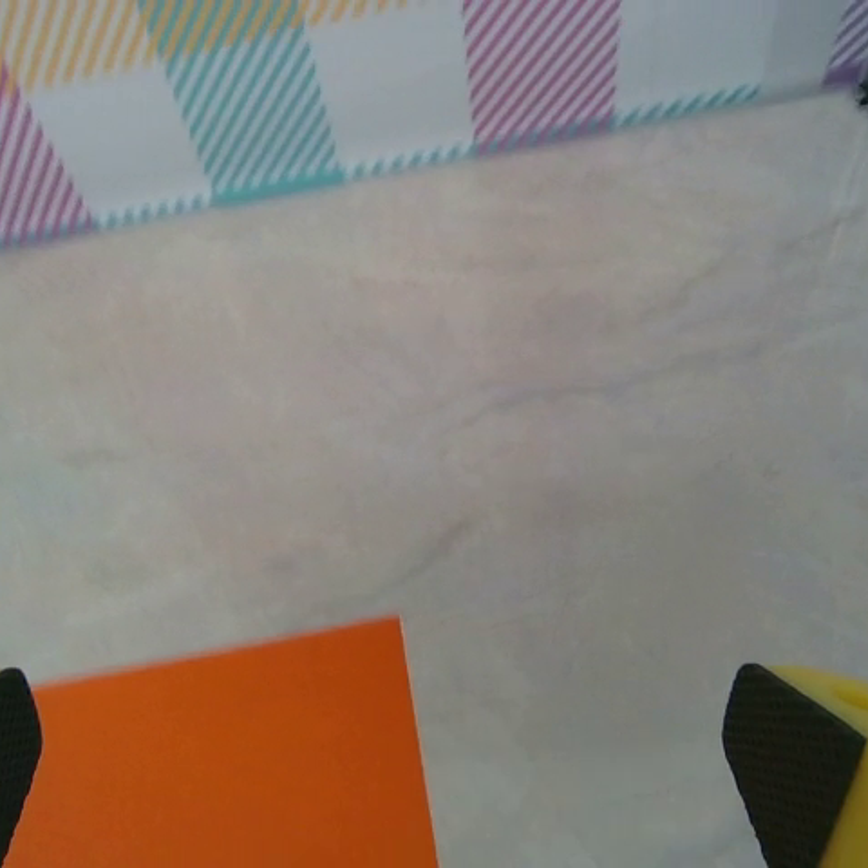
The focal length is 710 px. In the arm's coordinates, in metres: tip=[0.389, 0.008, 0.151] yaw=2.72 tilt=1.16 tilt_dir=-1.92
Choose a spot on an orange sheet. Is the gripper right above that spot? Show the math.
Orange sheet: at (266, 754)
Spot straight below the gripper: below the picture
Error right in the picture ~ -0.064 m
Error up in the picture ~ 0.037 m
Picture right, in the arm's axes = (cos(yaw), sin(yaw)) = (cos(2.72), sin(2.72)) = (-0.912, 0.409)
Picture up, in the arm's axes = (-sin(yaw), cos(yaw)) = (-0.409, -0.912)
Move = error right * picture right + error up * picture up = -0.064 * (-0.912, 0.409) + 0.037 * (-0.409, -0.912) = (0.043, -0.060) m
Goal = tip + move = (0.389, 0.008) + (0.043, -0.060) = (0.432, -0.052) m
Length of the move = sqrt(0.043**2 + (-0.060)**2) = 0.074 m
Lined up (within 0.02 m)? 0.074 >= 0.02, so no
